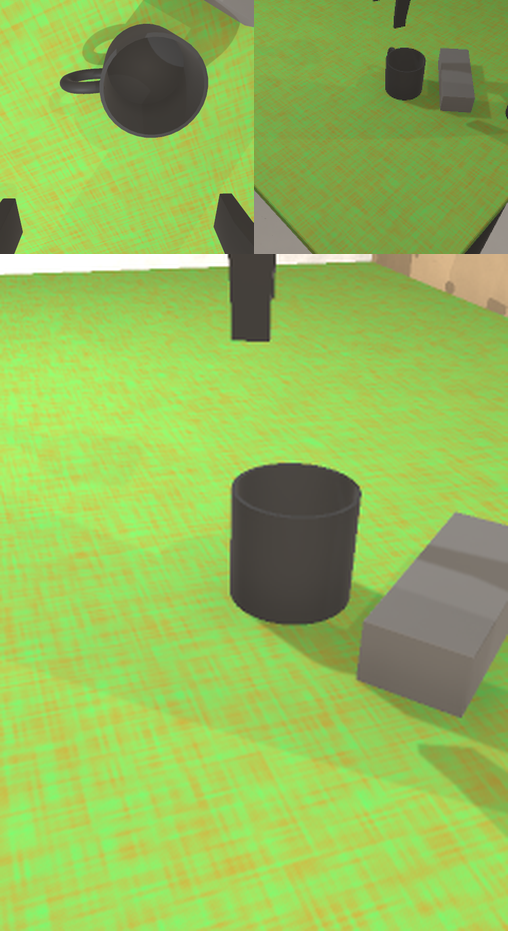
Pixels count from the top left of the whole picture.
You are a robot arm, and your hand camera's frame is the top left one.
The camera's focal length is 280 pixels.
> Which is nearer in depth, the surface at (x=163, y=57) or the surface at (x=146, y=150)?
the surface at (x=163, y=57)
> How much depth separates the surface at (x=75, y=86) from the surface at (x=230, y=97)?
around 0.079 metres
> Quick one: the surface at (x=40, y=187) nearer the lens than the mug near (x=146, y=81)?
nope
